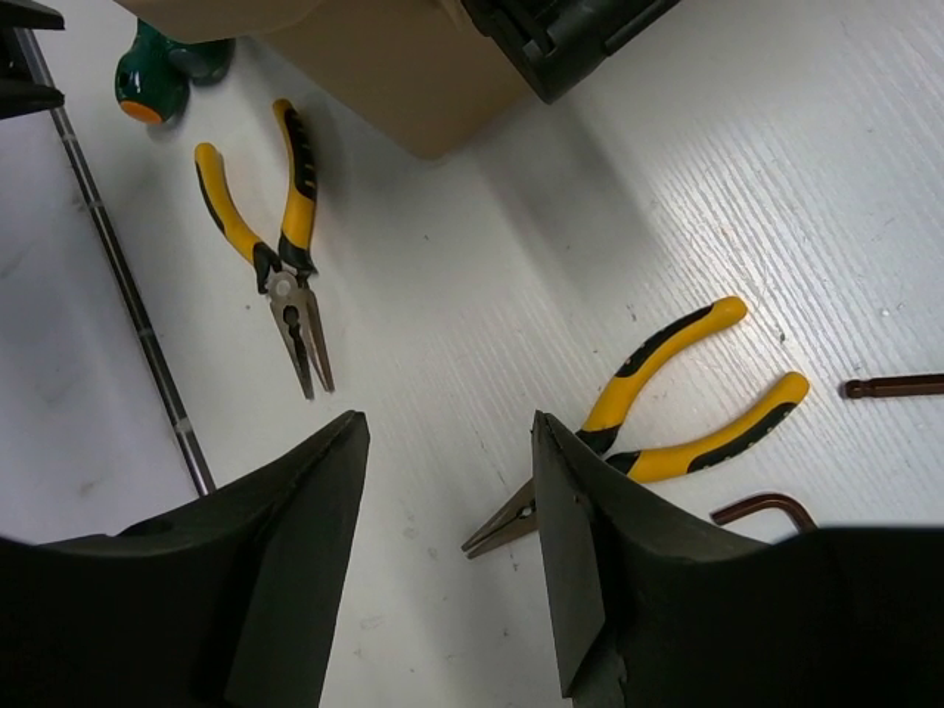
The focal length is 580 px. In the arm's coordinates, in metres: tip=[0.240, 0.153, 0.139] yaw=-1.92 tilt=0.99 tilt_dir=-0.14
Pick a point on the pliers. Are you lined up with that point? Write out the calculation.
Pliers: pixel (643, 465)
Where the gripper would land if lowered straight down: (543, 418)
Offset right in the picture ~ 0.045 m
Offset up in the picture ~ -0.020 m
Picture right, in the arm's axes = (cos(yaw), sin(yaw)) = (cos(-1.92), sin(-1.92)) = (-0.342, -0.940)
Picture up, in the arm's axes = (-sin(yaw), cos(yaw)) = (0.940, -0.342)
Move = offset right * picture right + offset up * picture up = 0.045 * (-0.342, -0.940) + (-0.020) * (0.940, -0.342) = (-0.034, -0.035) m
Goal = tip + move = (0.240, 0.153) + (-0.034, -0.035) = (0.206, 0.118) m
Distance to move = sqrt((-0.034)**2 + (-0.035)**2) = 0.049 m
Lined up (within 0.02 m)? 0.049 >= 0.02, so no
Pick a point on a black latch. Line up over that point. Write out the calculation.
Black latch: pixel (555, 40)
Where the gripper would land if lowered straight down: (543, 418)
Offset right in the picture ~ 0.032 m
Offset up in the picture ~ 0.084 m
Picture right, in the arm's axes = (cos(yaw), sin(yaw)) = (cos(-1.92), sin(-1.92)) = (-0.342, -0.940)
Picture up, in the arm's axes = (-sin(yaw), cos(yaw)) = (0.940, -0.342)
Move = offset right * picture right + offset up * picture up = 0.032 * (-0.342, -0.940) + 0.084 * (0.940, -0.342) = (0.068, -0.059) m
Goal = tip + move = (0.240, 0.153) + (0.068, -0.059) = (0.308, 0.094) m
Distance to move = sqrt(0.068**2 + (-0.059)**2) = 0.090 m
Lined up before the move (within 0.02 m)? 0.090 >= 0.02, so no
